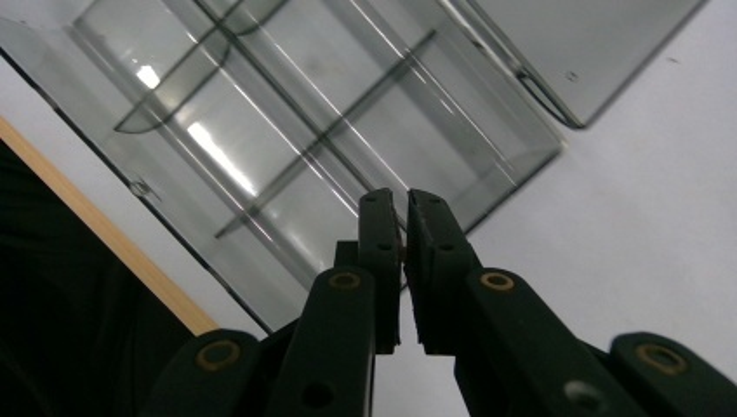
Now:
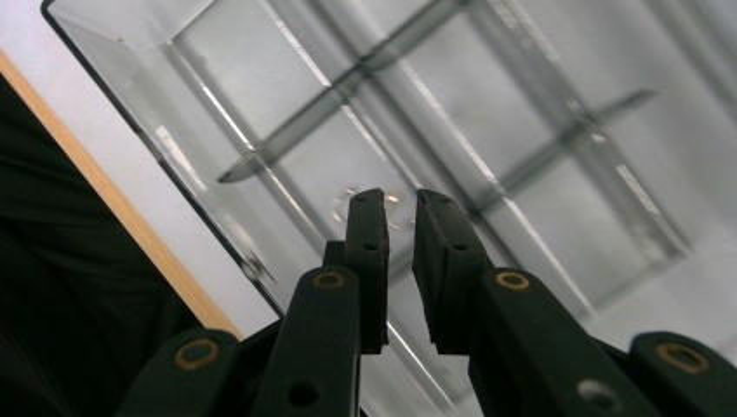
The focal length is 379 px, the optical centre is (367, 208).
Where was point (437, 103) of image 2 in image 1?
[295, 59]
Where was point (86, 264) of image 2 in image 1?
[27, 242]
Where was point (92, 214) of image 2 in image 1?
[30, 196]
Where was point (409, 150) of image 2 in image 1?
[277, 99]
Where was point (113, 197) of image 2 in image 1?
[35, 161]
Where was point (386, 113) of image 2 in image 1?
[256, 71]
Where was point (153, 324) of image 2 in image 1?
[96, 292]
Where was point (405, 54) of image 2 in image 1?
[264, 24]
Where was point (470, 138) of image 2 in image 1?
[324, 85]
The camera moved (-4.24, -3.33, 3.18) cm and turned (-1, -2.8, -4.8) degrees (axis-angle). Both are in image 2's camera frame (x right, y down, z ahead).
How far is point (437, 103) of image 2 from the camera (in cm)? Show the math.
In image 1: (295, 59)
Lens distortion: small
Without the rotation = (295, 59) rotated by (1, 2.8, 4.8) degrees = (327, 48)
Shift in x = 327 - 437 = -110 px
Pixels from centre = 327 - 367 = -40 px
Depth = (focal length * move right - pixels from centre * move ahead) / shift = (379 * (-4.24) - (-40) * 3.18) / (-110) = (-1606.96 - (-127.2)) / (-110) = -1479.76 / (-110) = 13.5 cm
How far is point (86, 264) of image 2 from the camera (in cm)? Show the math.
In image 1: (27, 242)
Lens distortion: small
Without the rotation = (27, 242) rotated by (1, 2.8, 4.8) degrees = (58, 207)
Shift in y = 207 - 264 = -57 px
Pixels from centre = 207 - 208 = -1 px
Depth = (focal length * move down - pixels from centre * move ahead) / shift = (379 * (-3.33) - (-1) * 3.18) / (-57) = (-1262.07 - (-3.18)) / (-57) = -1258.89 / (-57) = 22.1 cm
